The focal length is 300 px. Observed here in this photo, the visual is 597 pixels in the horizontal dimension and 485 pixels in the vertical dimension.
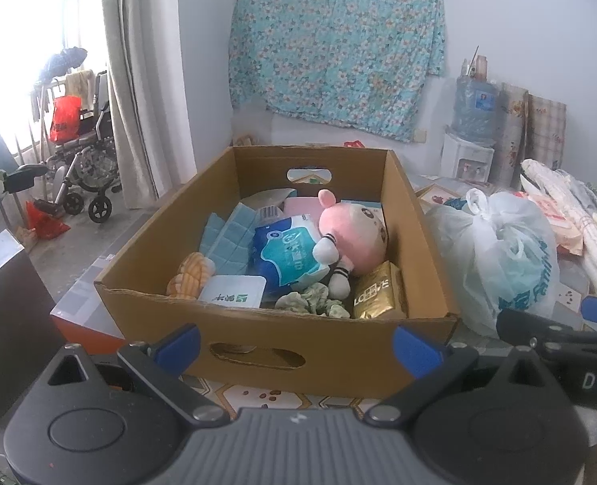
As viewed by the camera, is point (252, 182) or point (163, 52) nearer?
point (252, 182)

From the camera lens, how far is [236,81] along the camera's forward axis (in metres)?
1.703

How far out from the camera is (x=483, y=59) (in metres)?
1.198

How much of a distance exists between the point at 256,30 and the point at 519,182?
188.6 cm

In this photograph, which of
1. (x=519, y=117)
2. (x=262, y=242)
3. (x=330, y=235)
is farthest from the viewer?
(x=519, y=117)

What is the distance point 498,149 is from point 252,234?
1743mm

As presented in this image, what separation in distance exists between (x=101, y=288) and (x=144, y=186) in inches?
58.95

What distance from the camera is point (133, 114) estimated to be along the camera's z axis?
126.6 cm

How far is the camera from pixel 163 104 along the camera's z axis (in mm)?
1309

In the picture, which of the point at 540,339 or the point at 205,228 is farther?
the point at 205,228

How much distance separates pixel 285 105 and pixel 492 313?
69.70 inches

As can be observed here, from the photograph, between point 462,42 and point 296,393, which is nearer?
point 296,393

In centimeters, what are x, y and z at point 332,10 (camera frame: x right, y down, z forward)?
(20.2, -137.9, 137.2)

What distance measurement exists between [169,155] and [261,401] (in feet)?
5.000

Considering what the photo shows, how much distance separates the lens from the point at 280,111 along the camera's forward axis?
177.0 centimetres

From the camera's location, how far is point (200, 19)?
121.2 centimetres

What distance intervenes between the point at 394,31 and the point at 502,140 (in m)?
0.912

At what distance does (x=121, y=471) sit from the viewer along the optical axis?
0.109 ft

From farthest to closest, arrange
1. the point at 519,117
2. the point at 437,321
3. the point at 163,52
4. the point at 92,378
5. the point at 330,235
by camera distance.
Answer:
1. the point at 519,117
2. the point at 163,52
3. the point at 330,235
4. the point at 437,321
5. the point at 92,378

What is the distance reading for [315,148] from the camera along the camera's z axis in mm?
491

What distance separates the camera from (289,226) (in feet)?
1.245

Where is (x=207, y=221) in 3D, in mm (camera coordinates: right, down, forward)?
(-128, -30, 409)

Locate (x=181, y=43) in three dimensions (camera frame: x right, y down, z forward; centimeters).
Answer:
(-56.1, -97.0, 113.4)
